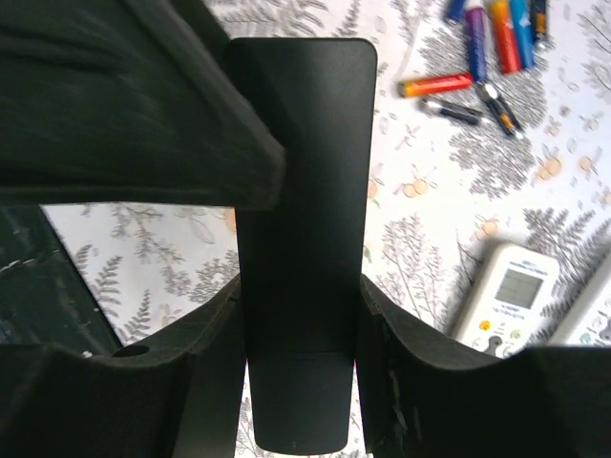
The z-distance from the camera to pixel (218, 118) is 67 millimeters.
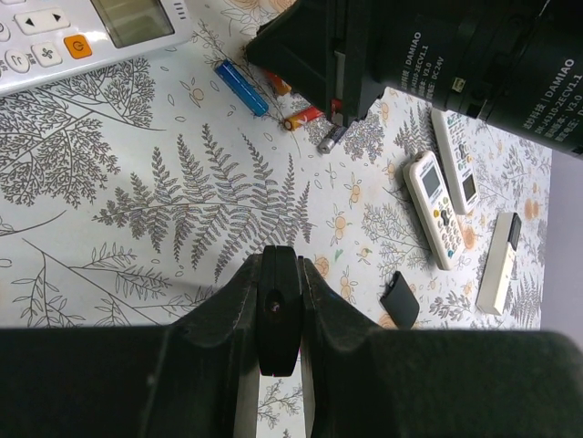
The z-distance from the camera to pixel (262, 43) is 224 millimeters.
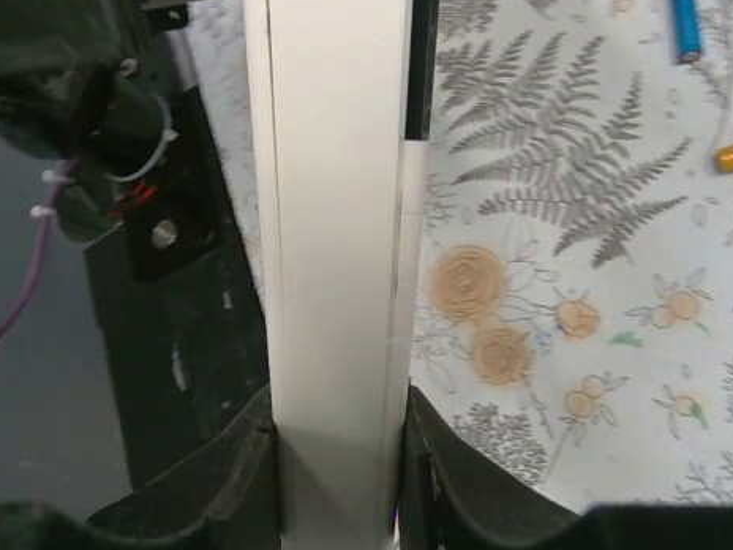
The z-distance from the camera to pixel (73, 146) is 362 millimeters.
